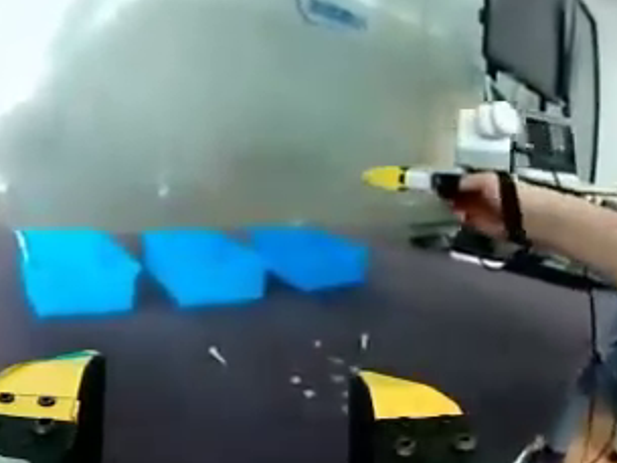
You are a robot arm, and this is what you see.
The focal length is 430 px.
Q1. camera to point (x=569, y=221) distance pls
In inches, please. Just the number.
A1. 16

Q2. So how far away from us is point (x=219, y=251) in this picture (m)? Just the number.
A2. 0.61

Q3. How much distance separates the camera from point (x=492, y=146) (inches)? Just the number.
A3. 18

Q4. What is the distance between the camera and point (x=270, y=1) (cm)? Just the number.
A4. 83

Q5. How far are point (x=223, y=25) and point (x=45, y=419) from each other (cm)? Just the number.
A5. 85

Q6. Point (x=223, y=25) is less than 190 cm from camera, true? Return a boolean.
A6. True

